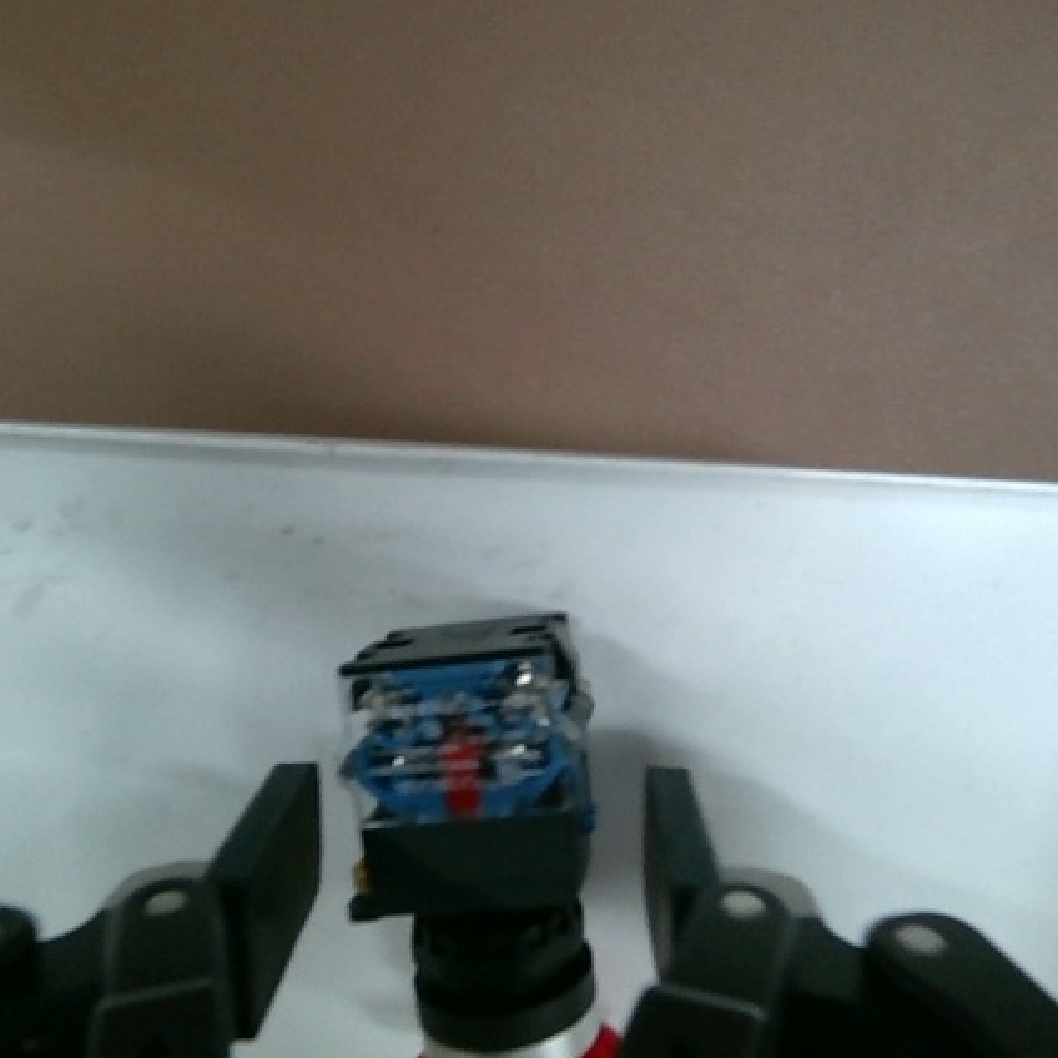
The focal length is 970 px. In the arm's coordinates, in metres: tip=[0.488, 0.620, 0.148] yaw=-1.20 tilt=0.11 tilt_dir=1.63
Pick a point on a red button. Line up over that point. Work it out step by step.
Red button: pixel (465, 819)
Spot straight below the gripper: (486, 814)
Error right in the picture ≈ -0.002 m
Error up in the picture ≈ 0.003 m
Picture right, in the arm's axes = (cos(yaw), sin(yaw)) = (cos(-1.20), sin(-1.20)) = (0.362, -0.932)
Picture up, in the arm's axes = (-sin(yaw), cos(yaw)) = (0.932, 0.362)
Move = error right × picture right + error up × picture up = -0.002 × (0.362, -0.932) + 0.003 × (0.932, 0.362) = (0.002, 0.003) m
New position = tip + move = (0.488, 0.620) + (0.002, 0.003) = (0.490, 0.623) m
Length of the move = √(0.002² + 0.003²) = 0.004 m
Lined up already (within 0.02 m)? 0.004 < 0.02, so yes
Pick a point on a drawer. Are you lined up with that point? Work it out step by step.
Drawer: pixel (118, 585)
Spot straight below the gripper: (486, 814)
Error right in the picture ≈ -0.092 m
Error up in the picture ≈ 0.028 m
Picture right, in the arm's axes = (cos(yaw), sin(yaw)) = (cos(-1.20), sin(-1.20)) = (0.362, -0.932)
Picture up, in the arm's axes = (-sin(yaw), cos(yaw)) = (0.932, 0.362)
Move = error right × picture right + error up × picture up = -0.092 × (0.362, -0.932) + 0.028 × (0.932, 0.362) = (-0.007, 0.096) m
New position = tip + move = (0.488, 0.620) + (-0.007, 0.096) = (0.481, 0.716) m
Length of the move = √((-0.007)² + 0.096²) = 0.096 m
Lined up (within 0.02 m)? 0.096 ≥ 0.02, so no
